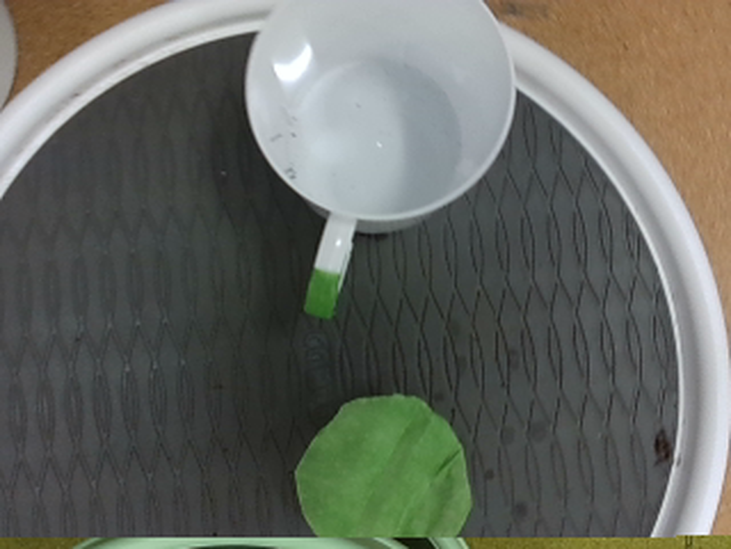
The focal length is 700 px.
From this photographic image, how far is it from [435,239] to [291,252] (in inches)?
2.19

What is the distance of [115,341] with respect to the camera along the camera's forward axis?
26.0 cm

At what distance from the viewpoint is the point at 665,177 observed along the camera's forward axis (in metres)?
0.264

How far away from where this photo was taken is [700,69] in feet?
1.526

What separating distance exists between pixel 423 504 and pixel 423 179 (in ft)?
0.368

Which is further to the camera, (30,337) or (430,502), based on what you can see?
(30,337)

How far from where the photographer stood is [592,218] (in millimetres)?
271

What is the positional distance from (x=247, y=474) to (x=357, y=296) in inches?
3.02

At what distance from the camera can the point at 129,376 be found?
0.849ft

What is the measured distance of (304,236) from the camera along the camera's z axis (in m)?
0.267

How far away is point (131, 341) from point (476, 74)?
0.510 ft

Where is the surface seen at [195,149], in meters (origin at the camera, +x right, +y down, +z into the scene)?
(-0.069, -0.047, 0.268)

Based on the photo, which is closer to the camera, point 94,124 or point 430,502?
point 430,502

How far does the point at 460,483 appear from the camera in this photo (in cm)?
21.9

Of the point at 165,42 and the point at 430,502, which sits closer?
the point at 430,502

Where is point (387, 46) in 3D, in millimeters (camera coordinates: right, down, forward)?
(4, -79, 245)

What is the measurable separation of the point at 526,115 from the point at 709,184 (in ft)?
0.795

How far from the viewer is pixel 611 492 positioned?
260 mm

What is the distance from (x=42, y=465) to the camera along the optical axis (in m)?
0.254

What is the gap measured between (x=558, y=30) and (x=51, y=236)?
0.347m

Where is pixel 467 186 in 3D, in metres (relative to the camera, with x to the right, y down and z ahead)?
(0.024, -0.023, 0.187)
